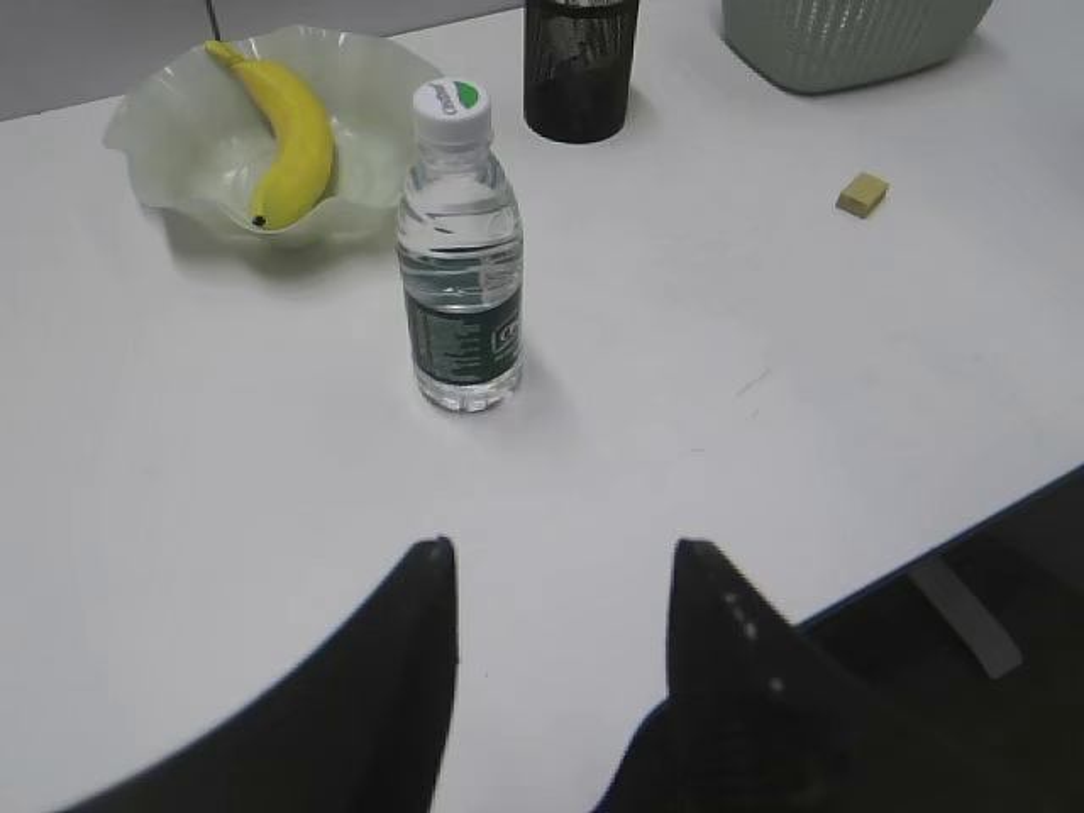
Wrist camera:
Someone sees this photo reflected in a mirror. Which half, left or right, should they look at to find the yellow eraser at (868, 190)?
Left
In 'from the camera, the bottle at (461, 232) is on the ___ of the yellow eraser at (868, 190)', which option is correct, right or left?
Left
